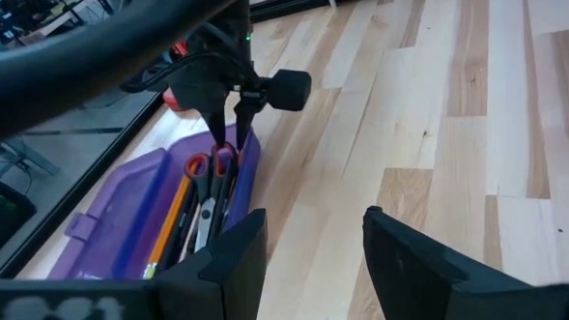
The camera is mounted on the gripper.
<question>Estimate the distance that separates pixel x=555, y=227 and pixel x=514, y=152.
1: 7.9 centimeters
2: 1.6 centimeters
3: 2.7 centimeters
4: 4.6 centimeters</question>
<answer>1</answer>
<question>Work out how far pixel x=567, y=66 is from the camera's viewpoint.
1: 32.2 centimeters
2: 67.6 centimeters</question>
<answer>1</answer>
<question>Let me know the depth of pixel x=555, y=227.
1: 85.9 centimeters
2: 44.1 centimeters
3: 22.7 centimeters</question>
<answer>3</answer>
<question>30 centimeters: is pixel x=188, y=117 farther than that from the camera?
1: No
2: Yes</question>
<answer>2</answer>
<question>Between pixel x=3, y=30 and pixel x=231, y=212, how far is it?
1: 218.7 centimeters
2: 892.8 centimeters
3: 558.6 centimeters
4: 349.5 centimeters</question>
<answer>4</answer>
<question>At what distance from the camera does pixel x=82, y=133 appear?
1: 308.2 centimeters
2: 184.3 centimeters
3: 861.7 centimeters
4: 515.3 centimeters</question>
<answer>1</answer>
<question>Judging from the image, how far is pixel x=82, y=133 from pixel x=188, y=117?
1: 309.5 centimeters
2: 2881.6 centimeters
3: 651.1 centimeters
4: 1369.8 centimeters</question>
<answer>1</answer>
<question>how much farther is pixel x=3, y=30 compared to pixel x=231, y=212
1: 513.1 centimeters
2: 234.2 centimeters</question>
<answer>2</answer>
